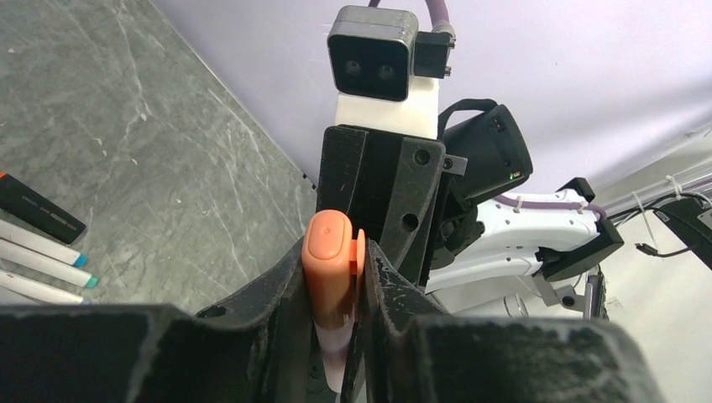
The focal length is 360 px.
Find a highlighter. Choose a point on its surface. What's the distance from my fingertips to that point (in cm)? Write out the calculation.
Where the fingertips would meet: at (340, 246), depth ≈ 14.9 cm
Highlighter: at (23, 201), depth ≈ 30.8 cm
Forward = object depth - fingertip depth = 30.8 - 14.9 = 15.9 cm
Right of the fingertips ≈ -27.9 cm
Down from the fingertips ≈ -1.9 cm
Total distance = √(forward² + right² + down²) = √(15.9² + (-27.9)² + (-1.9)²) = 32.2 cm
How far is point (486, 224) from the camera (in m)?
0.355
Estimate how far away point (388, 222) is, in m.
0.172
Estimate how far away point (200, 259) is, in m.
0.439
